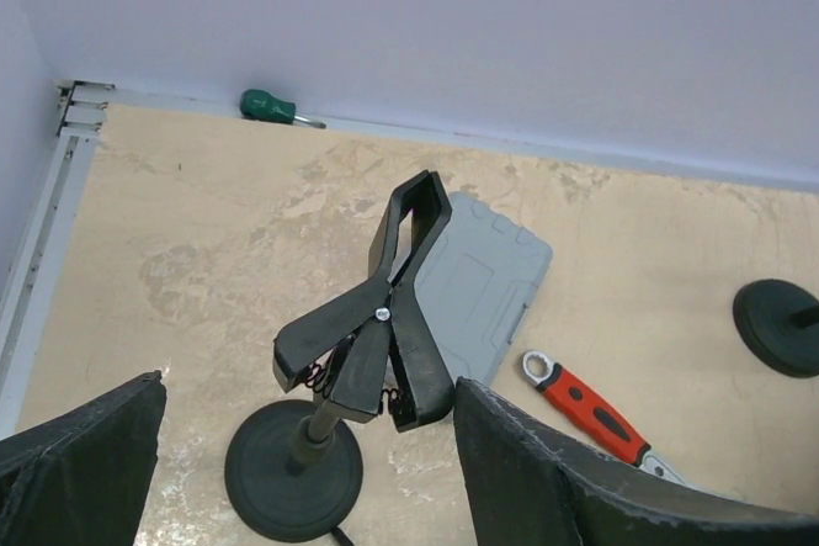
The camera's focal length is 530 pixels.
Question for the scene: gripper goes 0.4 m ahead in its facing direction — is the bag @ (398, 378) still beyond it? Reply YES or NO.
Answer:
not in this picture
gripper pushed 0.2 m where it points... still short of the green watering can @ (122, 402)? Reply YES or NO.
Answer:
not in frame
